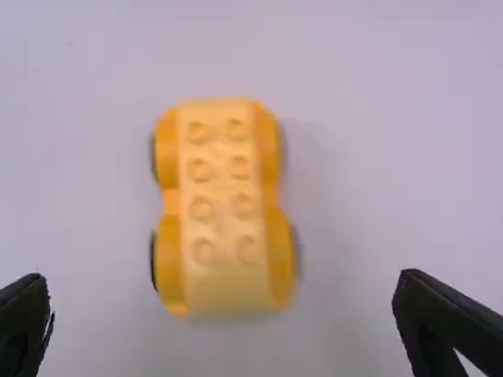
The estimated width of the yellow car is 51 millimeters.
Measured end to end, the yellow car is approximately 88 millimeters.
